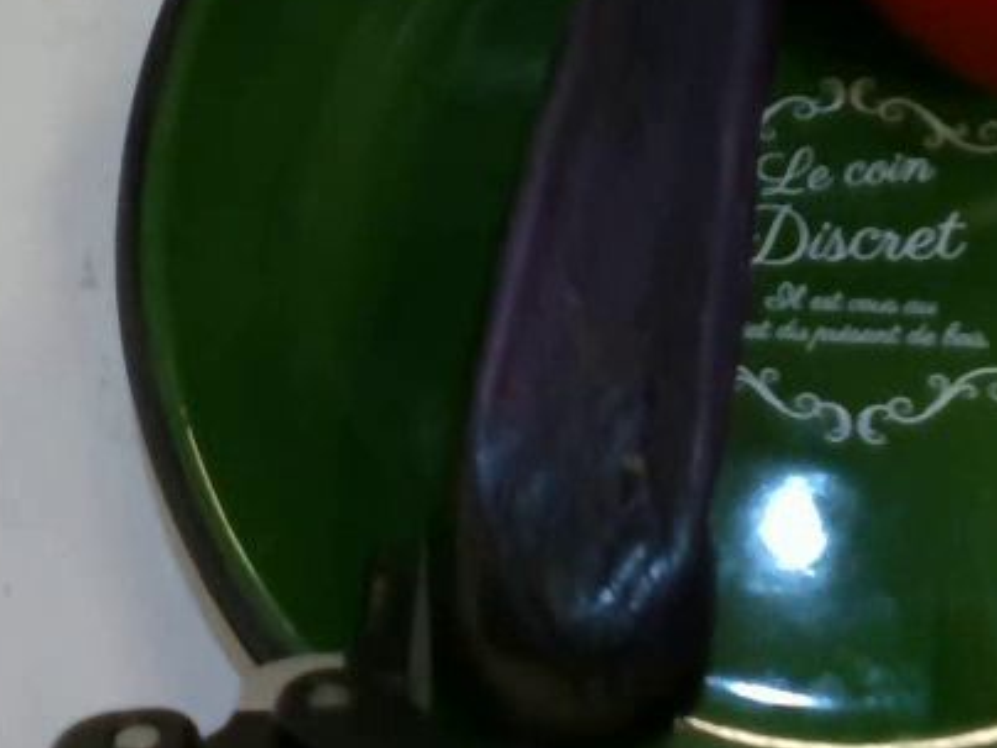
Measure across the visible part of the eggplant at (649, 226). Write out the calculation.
Real size ~ 3.5 cm
Edge pixels: (517, 206), (751, 242)
Size in pixels = sqrt((751 - 517)**2 + (242 - 206)**2) = 237 px
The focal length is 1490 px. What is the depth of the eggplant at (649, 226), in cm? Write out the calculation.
Distance = focal length * real size / size in pixels = 1490 * 3.5 / 237 = 22.0 cm
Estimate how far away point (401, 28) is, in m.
0.26
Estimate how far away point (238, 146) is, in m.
0.24
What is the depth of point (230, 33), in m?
0.24
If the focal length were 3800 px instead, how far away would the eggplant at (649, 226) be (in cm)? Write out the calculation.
Distance = focal length * real size / size in pixels = 3800 * 3.5 / 237 = 56.1 cm
